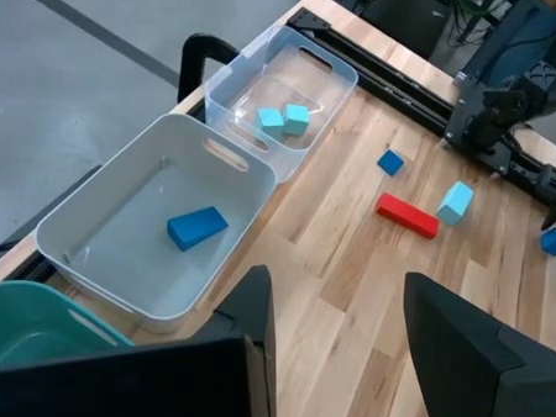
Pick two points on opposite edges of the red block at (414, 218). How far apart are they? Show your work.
Real size ≈ 9.1 cm
Edges: (379, 201), (436, 229)
Size in the image = √((436 − 379)² + (229 − 201)²) = 64 px
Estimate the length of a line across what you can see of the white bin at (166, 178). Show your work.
Real size ≈ 15.0 cm
Edges: (96, 174), (223, 261)
Size in the image = √((223 − 96)² + (261 − 174)²) = 154 px
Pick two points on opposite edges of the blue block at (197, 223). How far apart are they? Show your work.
Real size ≈ 6.0 cm
Edges: (172, 238), (218, 212)
Size in the image = √((218 − 172)² + (238 − 212)²) = 53 px
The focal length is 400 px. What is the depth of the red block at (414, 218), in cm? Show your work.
Depth = focal length × real size / size in the image = 400 × 9.1 / 64 = 56.9 cm
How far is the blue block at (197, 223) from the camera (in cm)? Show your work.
Depth = focal length × real size / size in the image = 400 × 6.0 / 53 = 45.3 cm
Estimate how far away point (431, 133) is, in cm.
68.0
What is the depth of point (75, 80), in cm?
145.3
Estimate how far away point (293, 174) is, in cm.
53.5
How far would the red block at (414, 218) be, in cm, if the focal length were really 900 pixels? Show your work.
Depth = focal length × real size / size in the image = 900 × 9.1 / 64 = 128.0 cm
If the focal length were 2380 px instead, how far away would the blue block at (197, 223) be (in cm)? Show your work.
Depth = focal length × real size / size in the image = 2380 × 6.0 / 53 = 269.4 cm
